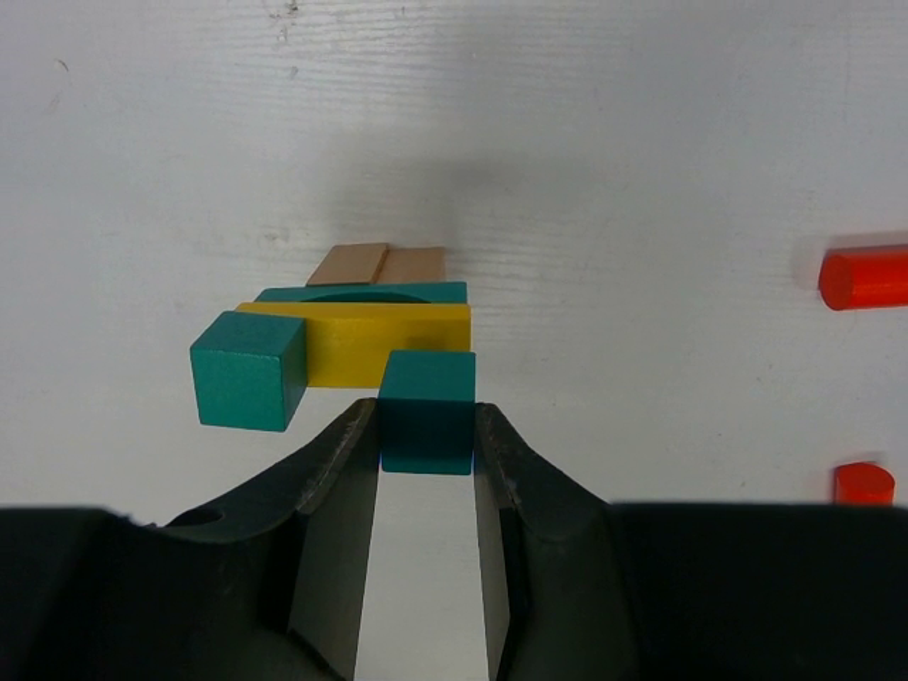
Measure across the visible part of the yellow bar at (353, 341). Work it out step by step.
True size ≈ 2.7 cm
Opposite edges: (353, 302), (353, 388)
Apparent size = 388 - 302 = 86 px
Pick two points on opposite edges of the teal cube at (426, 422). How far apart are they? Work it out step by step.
True size ≈ 3.3 cm
Opposite edges: (426, 352), (426, 473)
Apparent size = 473 - 352 = 121 px
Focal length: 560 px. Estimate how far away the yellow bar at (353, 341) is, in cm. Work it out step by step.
Depth = focal length · true size / apparent size = 560 · 2.7 / 86 = 17.6 cm
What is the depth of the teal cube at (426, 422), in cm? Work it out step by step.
Depth = focal length · true size / apparent size = 560 · 3.3 / 121 = 15.3 cm
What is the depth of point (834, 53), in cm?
20.6
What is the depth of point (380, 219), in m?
0.24
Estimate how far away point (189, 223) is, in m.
0.24
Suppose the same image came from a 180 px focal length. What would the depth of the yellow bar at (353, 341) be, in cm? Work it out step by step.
Depth = focal length · true size / apparent size = 180 · 2.7 / 86 = 5.7 cm
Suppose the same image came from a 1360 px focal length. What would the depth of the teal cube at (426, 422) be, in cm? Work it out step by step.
Depth = focal length · true size / apparent size = 1360 · 3.3 / 121 = 37.1 cm
